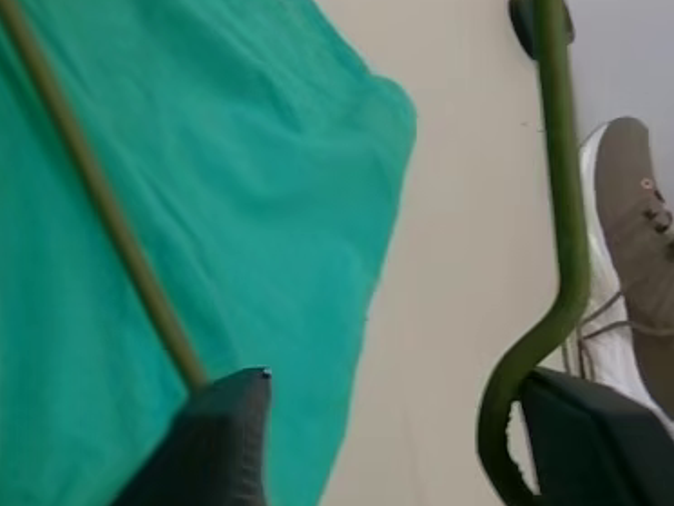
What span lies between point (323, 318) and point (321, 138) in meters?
0.096

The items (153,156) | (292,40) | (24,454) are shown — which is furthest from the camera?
(292,40)

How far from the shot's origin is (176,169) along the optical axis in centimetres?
27.4

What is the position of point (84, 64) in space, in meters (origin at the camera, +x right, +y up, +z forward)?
(-0.085, 0.063, 0.243)

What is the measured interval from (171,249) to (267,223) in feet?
0.218

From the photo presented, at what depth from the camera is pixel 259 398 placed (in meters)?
0.098

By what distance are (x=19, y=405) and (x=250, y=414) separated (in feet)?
0.408

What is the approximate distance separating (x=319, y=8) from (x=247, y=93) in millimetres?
101

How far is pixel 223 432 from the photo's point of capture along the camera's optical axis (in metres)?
0.078

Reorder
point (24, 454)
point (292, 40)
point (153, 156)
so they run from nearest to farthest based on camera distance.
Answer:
point (24, 454), point (153, 156), point (292, 40)

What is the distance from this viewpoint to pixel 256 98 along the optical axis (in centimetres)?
32.8

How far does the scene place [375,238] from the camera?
0.373m

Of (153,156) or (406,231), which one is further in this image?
(406,231)

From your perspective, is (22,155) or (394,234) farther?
(394,234)

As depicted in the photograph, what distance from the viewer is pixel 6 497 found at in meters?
0.176

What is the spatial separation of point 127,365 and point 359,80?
24.4 centimetres

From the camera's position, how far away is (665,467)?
0.227ft

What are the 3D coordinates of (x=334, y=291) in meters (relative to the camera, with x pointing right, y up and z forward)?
(-0.001, -0.018, 0.330)

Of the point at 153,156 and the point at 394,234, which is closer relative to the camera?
the point at 153,156

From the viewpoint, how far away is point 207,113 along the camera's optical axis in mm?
298

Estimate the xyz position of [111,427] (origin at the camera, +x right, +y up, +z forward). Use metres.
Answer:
(-0.067, -0.051, 0.205)

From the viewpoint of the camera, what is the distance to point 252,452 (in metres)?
0.086
